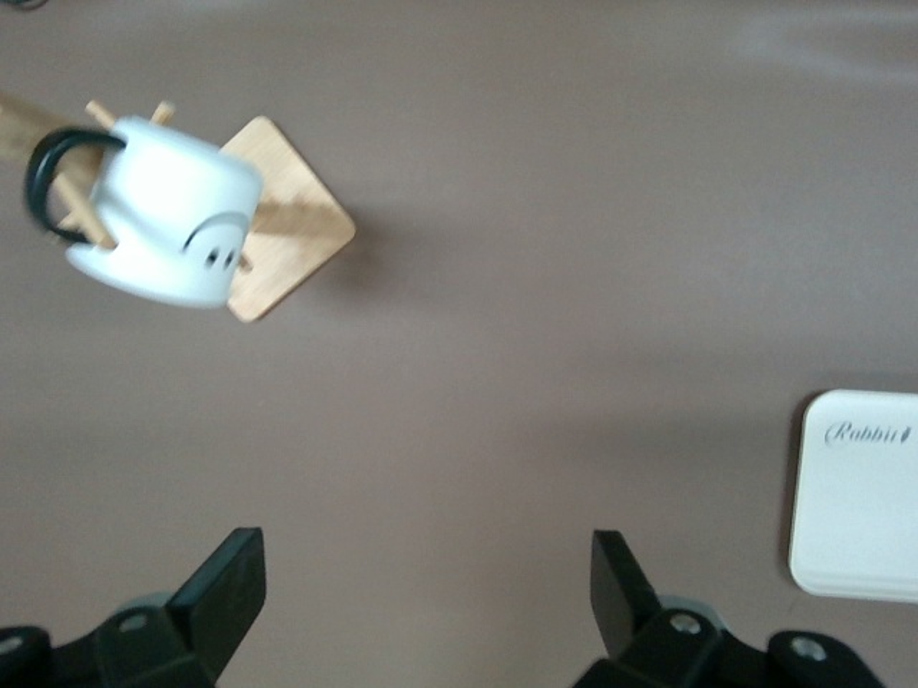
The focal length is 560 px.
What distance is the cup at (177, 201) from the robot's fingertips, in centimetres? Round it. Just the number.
26
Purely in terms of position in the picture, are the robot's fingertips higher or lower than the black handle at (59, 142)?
lower
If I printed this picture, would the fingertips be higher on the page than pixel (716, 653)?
yes
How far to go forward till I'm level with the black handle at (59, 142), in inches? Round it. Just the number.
5
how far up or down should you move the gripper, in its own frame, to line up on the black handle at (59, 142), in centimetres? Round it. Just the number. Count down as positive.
-16
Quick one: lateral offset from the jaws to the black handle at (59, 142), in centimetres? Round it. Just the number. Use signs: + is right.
-20
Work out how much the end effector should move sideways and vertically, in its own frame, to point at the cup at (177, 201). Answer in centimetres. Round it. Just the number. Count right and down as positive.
-15, -13
